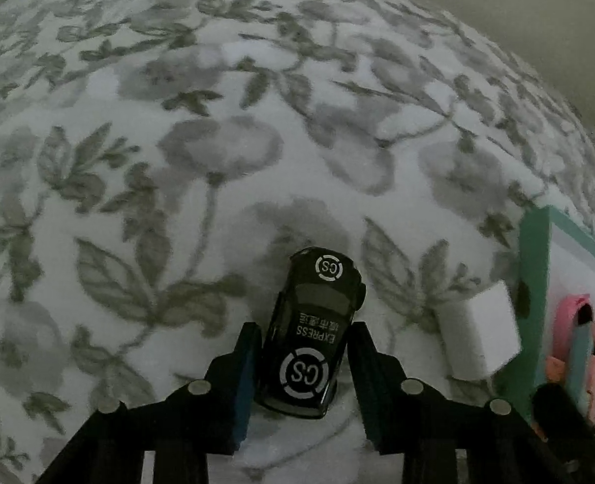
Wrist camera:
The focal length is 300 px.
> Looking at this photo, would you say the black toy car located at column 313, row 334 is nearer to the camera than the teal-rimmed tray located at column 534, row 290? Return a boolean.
True
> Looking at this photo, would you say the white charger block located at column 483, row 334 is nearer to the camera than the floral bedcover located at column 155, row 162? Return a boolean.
True
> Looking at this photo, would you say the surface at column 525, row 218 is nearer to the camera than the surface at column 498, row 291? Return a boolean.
False
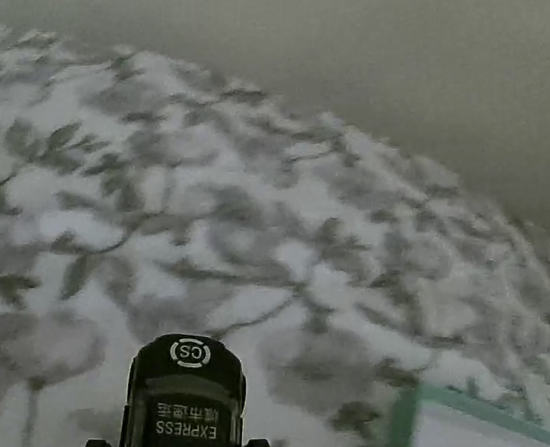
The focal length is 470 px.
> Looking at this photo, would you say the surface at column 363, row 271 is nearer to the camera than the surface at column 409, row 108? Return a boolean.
True
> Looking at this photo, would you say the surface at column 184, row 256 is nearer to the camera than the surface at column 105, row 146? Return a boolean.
True
